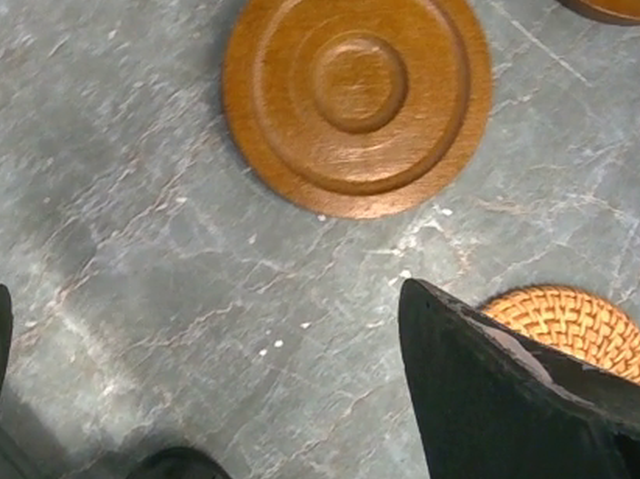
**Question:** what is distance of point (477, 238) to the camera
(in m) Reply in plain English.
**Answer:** The camera is separated from point (477, 238) by 0.300 meters.

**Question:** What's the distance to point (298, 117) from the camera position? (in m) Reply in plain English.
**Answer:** The distance from the camera to point (298, 117) is 0.269 meters.

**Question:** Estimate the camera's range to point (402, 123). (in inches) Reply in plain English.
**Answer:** Point (402, 123) sits 11.0 inches from the camera.

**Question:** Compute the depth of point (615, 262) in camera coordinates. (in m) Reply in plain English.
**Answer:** Looking through the camera, point (615, 262) is about 0.315 meters away.

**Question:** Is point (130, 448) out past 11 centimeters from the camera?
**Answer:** Yes

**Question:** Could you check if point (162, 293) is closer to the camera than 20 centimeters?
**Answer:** No

